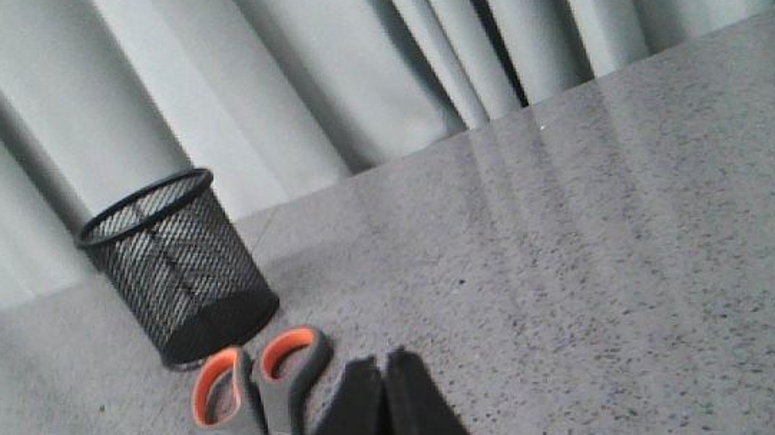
Identify the one nearer the gripper fingertips: the bin at pixel [179, 266] or the scissors at pixel [251, 395].
[a] the bin
[b] the scissors
Answer: [b] the scissors
